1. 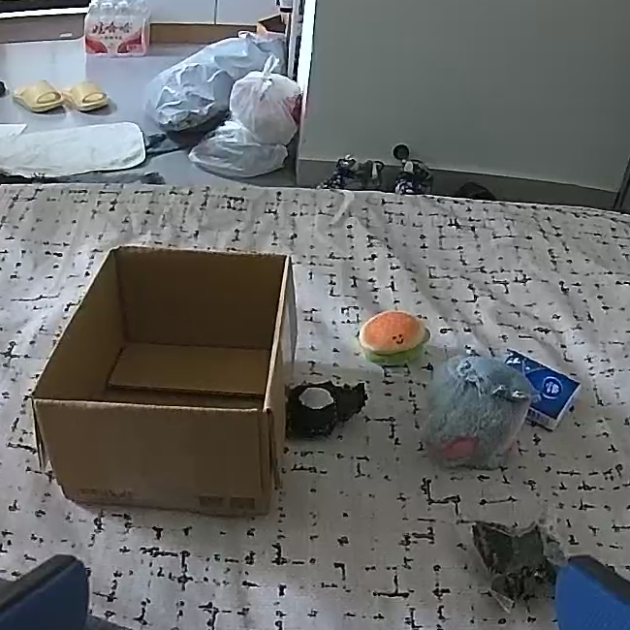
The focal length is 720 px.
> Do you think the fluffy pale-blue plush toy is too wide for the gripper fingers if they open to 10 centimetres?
Nope.
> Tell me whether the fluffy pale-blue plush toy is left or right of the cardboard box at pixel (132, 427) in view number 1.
right
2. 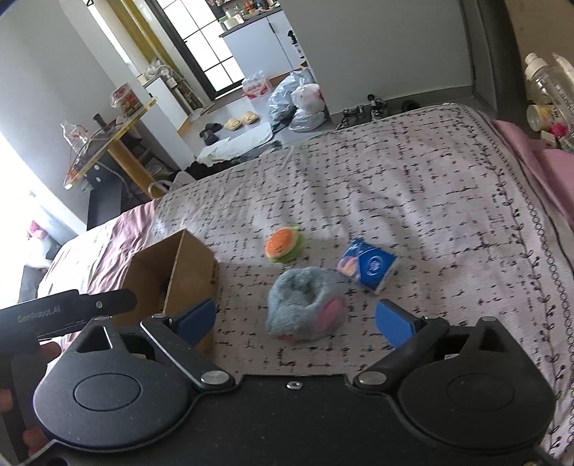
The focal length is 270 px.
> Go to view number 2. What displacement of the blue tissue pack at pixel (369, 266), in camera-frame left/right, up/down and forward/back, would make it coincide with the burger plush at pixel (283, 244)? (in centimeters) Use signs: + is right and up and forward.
(-10.5, 2.5, 6.7)
